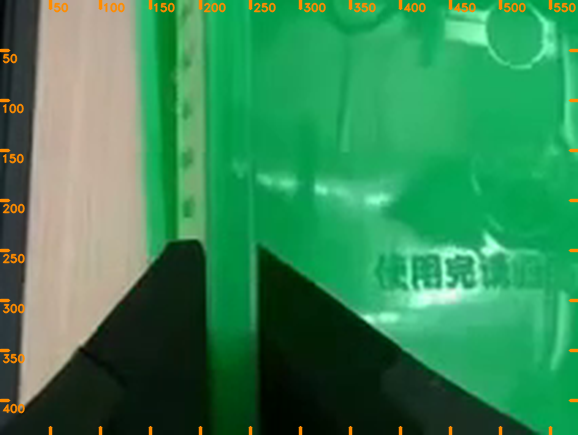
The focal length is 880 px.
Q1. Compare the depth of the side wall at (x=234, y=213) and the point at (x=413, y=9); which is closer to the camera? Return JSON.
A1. {"answer": "side wall at (x=234, y=213)"}

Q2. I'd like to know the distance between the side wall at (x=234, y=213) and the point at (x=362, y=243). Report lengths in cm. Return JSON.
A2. {"answer_cm": 8.4}

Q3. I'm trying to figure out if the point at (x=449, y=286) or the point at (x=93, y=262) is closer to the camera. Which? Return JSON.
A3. {"answer": "point at (x=449, y=286)"}

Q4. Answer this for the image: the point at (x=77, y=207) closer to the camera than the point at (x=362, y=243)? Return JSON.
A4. {"answer": false}

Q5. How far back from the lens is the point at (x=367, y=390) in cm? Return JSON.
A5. {"answer_cm": 7.1}

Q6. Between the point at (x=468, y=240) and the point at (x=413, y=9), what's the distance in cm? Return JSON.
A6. {"answer_cm": 4.5}

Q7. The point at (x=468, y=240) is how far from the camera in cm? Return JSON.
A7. {"answer_cm": 17.6}

